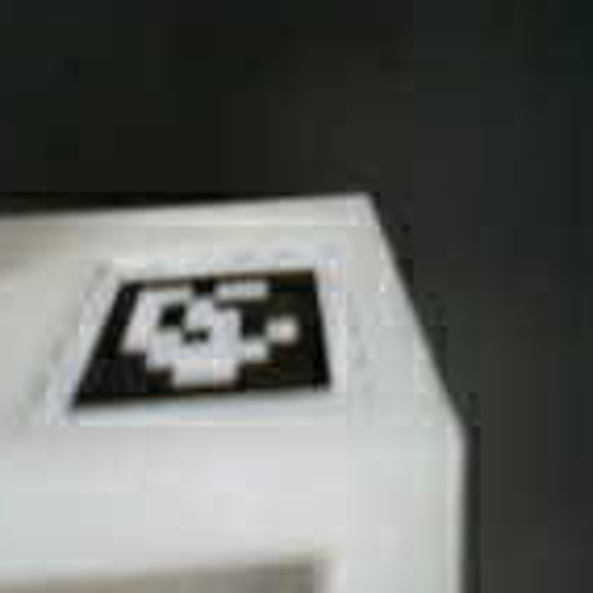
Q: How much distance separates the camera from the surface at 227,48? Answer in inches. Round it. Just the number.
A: 5
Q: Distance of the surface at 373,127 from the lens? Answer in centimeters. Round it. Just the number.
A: 13
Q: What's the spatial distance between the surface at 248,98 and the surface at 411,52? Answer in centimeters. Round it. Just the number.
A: 3
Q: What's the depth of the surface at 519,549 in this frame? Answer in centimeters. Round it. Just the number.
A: 15
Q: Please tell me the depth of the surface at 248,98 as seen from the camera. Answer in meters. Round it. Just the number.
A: 0.13
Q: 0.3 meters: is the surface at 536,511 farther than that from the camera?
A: Nope.
